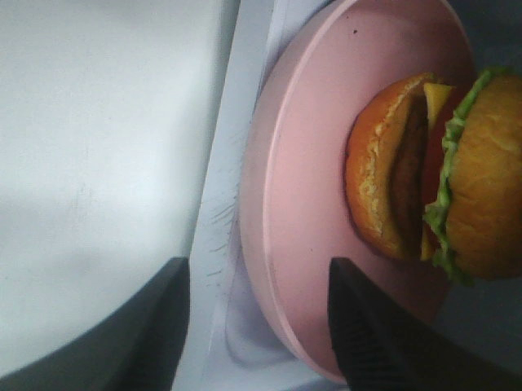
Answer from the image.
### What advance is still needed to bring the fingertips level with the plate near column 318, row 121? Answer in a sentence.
That'd be 0.109 m.

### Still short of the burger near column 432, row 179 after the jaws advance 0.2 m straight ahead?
No

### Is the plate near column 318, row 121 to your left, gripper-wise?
No

